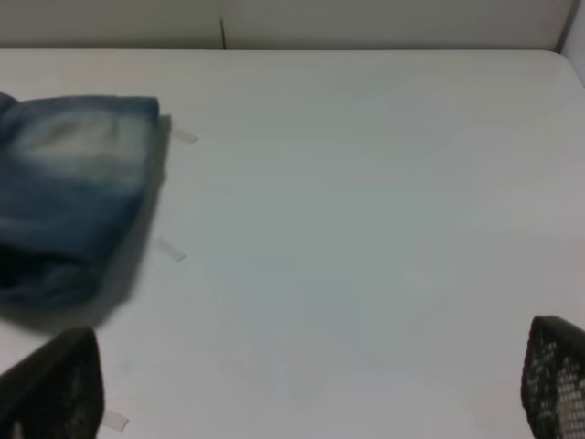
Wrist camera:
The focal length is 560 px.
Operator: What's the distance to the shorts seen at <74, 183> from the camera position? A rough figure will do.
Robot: ~457 mm
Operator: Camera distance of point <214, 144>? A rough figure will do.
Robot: ~561 mm
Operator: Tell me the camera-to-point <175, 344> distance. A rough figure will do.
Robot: ~414 mm
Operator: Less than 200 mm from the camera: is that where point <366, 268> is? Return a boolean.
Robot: false
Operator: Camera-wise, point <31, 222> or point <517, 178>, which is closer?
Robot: point <31, 222>
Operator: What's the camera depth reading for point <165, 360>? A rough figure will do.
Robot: ~405 mm
